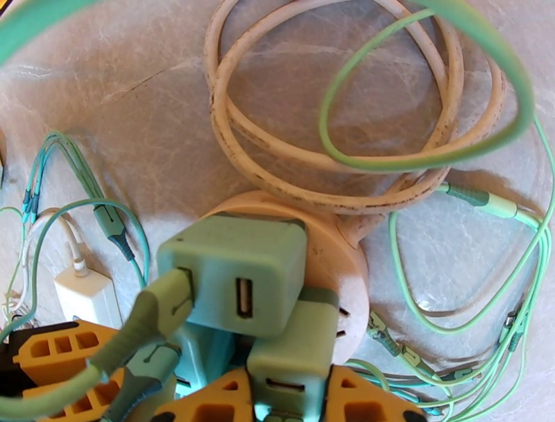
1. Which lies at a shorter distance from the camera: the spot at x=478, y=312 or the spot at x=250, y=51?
The spot at x=250, y=51
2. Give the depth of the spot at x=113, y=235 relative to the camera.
15.6 cm
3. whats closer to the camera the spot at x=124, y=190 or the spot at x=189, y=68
The spot at x=189, y=68
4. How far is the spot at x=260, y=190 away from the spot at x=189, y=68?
7.5 cm
